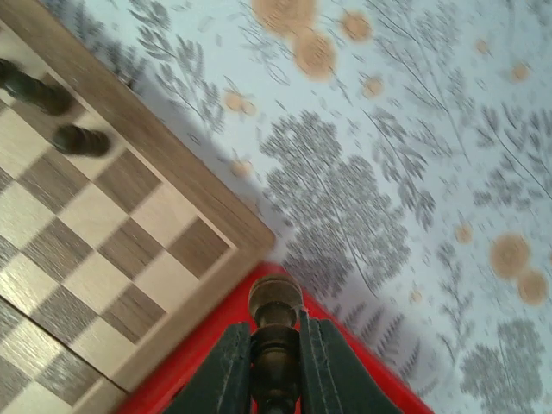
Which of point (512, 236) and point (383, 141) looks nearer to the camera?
point (383, 141)

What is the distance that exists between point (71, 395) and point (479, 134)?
1.174 feet

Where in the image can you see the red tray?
(182, 370)

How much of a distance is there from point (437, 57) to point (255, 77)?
14.5 centimetres

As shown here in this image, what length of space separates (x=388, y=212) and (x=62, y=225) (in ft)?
0.760

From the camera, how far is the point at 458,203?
0.307 m

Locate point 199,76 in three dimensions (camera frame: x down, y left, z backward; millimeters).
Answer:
(-90, 53, -256)

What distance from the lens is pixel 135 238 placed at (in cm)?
23.5

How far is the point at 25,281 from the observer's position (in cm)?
22.4

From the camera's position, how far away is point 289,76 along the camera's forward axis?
268 millimetres

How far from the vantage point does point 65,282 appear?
0.229 meters

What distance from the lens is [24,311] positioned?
226 millimetres

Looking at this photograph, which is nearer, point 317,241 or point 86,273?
point 86,273

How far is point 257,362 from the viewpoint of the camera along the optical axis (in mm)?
69

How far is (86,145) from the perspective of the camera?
186 millimetres

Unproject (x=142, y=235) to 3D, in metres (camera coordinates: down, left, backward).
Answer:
(0.019, 0.085, -0.236)

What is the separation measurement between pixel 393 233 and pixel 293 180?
9.4 cm

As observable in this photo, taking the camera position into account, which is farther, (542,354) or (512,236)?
(542,354)

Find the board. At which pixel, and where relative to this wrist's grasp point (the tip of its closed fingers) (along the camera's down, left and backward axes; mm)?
(79, 224), offset (-24, 123, -133)
